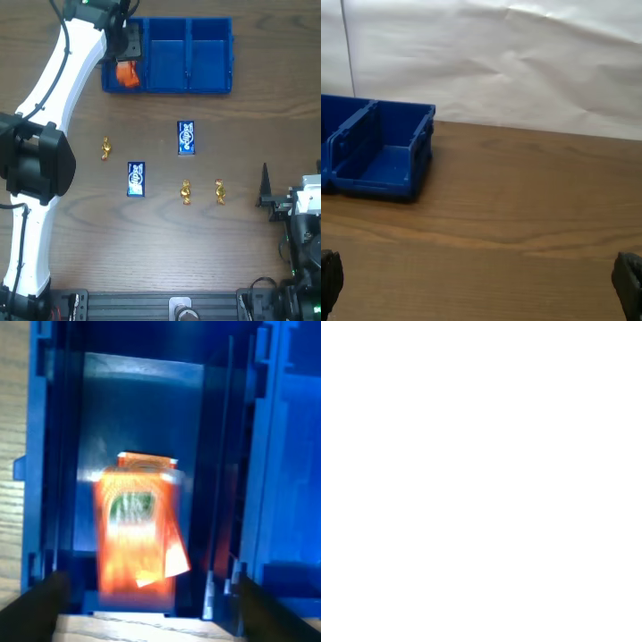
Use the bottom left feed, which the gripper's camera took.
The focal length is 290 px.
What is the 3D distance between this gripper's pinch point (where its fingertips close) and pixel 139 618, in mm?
125

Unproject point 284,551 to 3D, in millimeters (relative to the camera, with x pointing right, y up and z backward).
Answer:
(89, -51, -213)

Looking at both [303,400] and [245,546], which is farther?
[303,400]

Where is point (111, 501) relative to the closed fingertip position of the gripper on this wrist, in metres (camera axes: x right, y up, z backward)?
(-0.020, 0.026, -0.053)

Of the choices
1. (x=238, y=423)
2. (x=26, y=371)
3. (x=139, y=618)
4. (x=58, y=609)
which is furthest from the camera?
(x=139, y=618)

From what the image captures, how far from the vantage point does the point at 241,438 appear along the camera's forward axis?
5.10 inches

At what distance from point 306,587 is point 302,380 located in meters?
0.14

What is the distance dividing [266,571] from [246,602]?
127mm

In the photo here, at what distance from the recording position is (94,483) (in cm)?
19.0

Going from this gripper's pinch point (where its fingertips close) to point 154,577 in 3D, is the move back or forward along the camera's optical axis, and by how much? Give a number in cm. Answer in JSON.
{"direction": "forward", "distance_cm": 5.9}

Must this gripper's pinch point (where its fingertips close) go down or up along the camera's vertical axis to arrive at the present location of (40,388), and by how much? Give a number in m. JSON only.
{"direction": "up", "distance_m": 0.070}

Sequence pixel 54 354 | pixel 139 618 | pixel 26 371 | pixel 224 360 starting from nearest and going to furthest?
pixel 54 354 → pixel 224 360 → pixel 26 371 → pixel 139 618

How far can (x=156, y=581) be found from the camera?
15.7 centimetres

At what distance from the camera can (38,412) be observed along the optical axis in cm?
10.5

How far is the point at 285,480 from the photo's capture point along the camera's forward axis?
209mm

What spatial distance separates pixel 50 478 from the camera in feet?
0.39

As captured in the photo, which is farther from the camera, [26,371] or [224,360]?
[26,371]

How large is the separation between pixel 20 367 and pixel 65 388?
2.81 inches

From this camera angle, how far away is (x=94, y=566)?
18.6 centimetres

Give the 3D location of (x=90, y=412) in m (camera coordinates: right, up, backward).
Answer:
(-0.045, 0.045, -0.185)

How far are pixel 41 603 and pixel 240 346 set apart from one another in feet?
0.44

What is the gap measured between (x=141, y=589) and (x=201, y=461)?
0.278 ft

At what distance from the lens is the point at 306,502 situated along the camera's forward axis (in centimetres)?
21.2

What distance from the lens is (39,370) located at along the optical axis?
0.10 m

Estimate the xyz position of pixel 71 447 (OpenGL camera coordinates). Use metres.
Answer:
(-0.050, 0.019, -0.161)

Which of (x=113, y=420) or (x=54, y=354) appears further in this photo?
(x=113, y=420)
